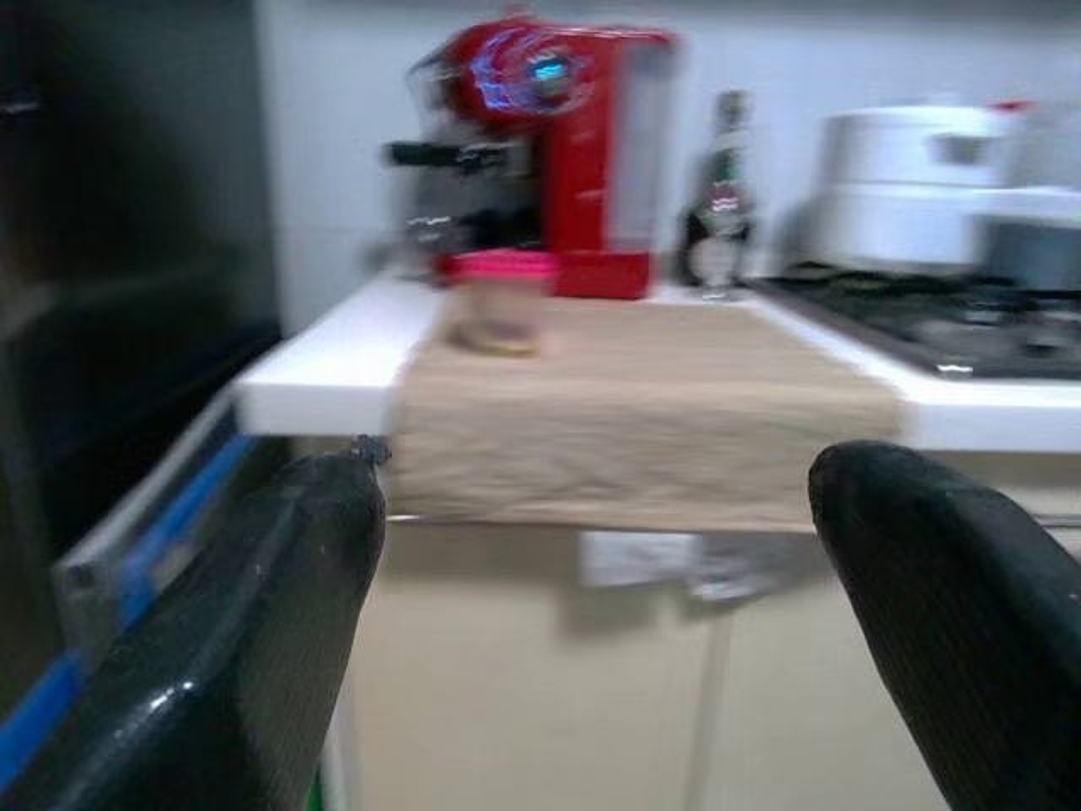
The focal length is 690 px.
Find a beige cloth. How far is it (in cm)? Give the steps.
Location: (642, 396)
Opposite edges: (393, 405), (904, 426)
Size in pixels = sqrt((904 - 393)^2 + (426 - 405)^2) = 511 px
Real size: about 32.3 cm
Depth = focal length * real size / size in pixels = 690 * 32.3 / 511 = 43.6 cm
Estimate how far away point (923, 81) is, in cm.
88.3
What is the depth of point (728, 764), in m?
0.561
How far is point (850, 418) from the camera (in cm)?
43.5
